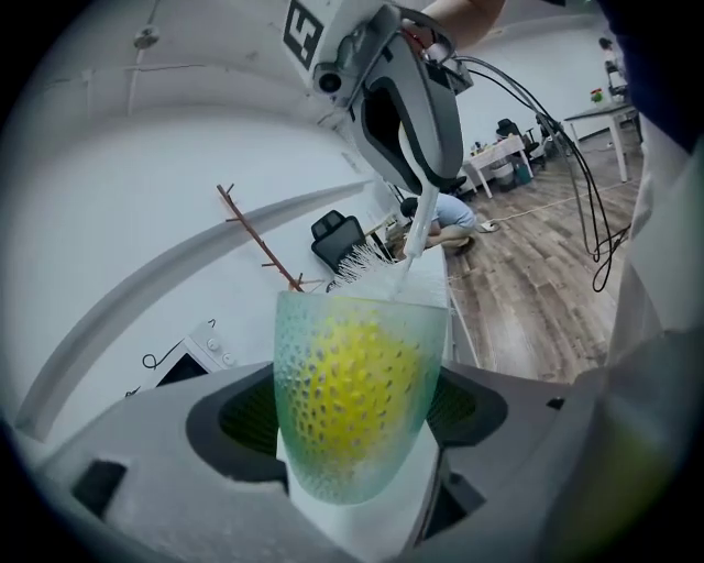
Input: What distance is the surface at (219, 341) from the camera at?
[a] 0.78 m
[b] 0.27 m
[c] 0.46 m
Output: c
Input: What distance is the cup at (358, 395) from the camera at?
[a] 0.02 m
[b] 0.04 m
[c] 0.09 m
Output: b
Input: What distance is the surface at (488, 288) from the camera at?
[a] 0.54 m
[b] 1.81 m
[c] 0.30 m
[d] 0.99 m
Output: d
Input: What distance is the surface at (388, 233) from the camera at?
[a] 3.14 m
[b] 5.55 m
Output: a
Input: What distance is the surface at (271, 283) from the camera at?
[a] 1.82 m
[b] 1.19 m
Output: b
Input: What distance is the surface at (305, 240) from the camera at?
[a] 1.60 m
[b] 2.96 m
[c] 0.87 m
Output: a
